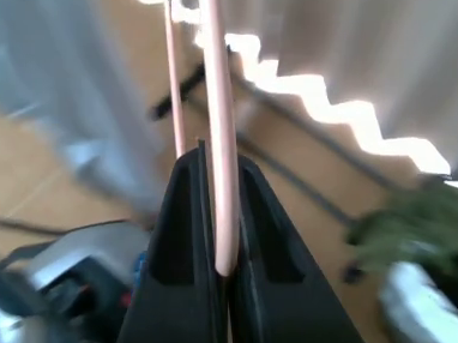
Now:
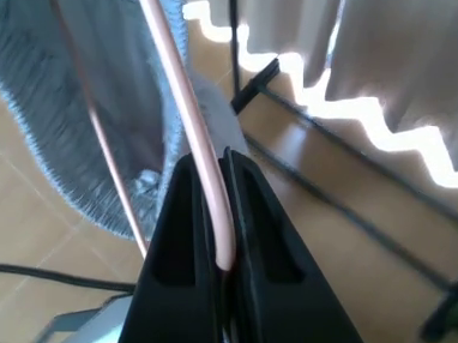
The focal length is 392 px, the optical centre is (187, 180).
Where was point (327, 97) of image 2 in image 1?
[279, 73]
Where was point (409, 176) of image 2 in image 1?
[343, 145]
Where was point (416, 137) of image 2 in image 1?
[349, 109]
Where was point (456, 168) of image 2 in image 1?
[382, 137]
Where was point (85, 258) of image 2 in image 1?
[48, 212]
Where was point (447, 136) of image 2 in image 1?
[372, 105]
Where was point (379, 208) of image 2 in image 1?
[315, 171]
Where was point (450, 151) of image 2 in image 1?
[375, 120]
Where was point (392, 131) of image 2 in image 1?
[329, 104]
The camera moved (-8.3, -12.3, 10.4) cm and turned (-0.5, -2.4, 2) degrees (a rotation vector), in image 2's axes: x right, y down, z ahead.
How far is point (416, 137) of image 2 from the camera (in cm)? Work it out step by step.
In image 1: (349, 109)
Lens distortion: small
Without the rotation = (349, 109) rotated by (0.5, 2.4, -2) degrees = (366, 98)
Parallax in x = 366 - 416 = -50 px
Pixels from centre = 366 - 187 = 179 px
Depth = (focal length · move right - pixels from centre · move ahead) / parallax = (392 · (-8.3) - 179 · 10.4) / (-50) = (-3253.6 - 1861.6) / (-50) = -5115.2 / (-50) = 102.3 cm
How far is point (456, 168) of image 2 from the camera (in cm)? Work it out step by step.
In image 1: (382, 137)
Lens distortion: small
Without the rotation = (382, 137) rotated by (0.5, 2.4, -2) degrees = (401, 125)
Parallax in x = 401 - 456 = -55 px
Pixels from centre = 401 - 187 = 214 px
Depth = (focal length · move right - pixels from centre · move ahead) / parallax = (392 · (-8.3) - 214 · 10.4) / (-55) = (-3253.6 - 2225.6) / (-55) = -5479.2 / (-55) = 99.6 cm
